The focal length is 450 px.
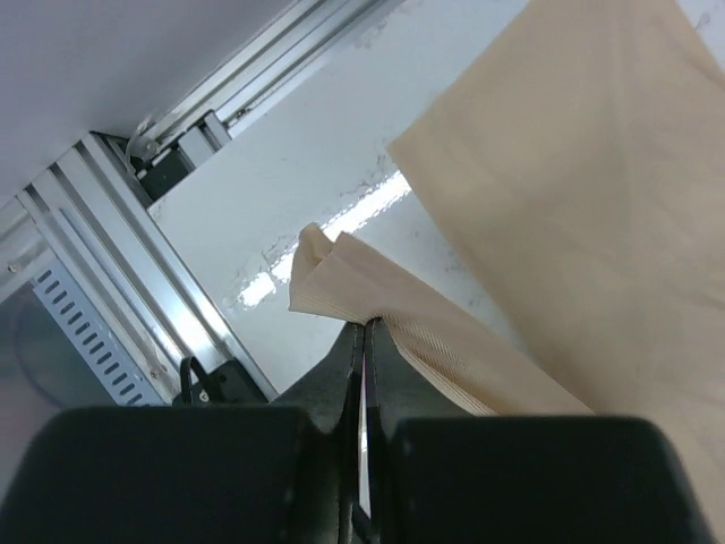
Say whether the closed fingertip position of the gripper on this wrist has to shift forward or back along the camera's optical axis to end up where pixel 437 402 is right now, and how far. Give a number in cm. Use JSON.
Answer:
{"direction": "back", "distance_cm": 6.9}

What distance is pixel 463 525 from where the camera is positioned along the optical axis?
0.029 meters

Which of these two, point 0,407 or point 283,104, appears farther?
point 0,407

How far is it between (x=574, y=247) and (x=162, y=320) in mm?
333

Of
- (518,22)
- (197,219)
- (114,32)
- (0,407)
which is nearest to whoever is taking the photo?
(114,32)

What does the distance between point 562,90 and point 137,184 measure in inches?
13.46

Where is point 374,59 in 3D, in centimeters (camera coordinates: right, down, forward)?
(0.4, -15.7, 32.4)

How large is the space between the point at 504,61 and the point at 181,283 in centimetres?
30.2

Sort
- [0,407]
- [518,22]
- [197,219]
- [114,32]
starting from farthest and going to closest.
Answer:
[0,407] → [197,219] → [518,22] → [114,32]

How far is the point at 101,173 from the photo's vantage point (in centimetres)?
36.4

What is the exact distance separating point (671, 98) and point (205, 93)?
35.9cm

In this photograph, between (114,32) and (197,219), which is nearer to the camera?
(114,32)

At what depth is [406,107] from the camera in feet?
1.068

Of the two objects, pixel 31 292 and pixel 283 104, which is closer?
pixel 283 104

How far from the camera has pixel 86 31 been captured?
26.8cm

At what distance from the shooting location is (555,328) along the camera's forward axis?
1.073ft

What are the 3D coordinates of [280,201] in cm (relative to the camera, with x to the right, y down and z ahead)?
(-6.9, -5.7, 34.6)

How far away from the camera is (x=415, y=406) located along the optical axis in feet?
0.258

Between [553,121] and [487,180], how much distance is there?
2.38 inches

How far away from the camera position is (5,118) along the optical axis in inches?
11.47

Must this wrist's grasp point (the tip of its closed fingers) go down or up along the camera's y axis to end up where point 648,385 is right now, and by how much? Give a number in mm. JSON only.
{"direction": "down", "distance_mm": 65}

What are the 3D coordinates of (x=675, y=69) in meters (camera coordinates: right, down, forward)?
(0.209, -0.139, 0.300)

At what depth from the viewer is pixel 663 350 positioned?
322 mm

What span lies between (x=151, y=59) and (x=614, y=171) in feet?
1.135

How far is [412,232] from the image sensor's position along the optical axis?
1.107ft

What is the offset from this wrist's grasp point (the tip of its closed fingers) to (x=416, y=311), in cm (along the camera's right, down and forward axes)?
(1.9, -0.5, 1.0)

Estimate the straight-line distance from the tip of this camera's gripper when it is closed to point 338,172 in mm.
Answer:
213
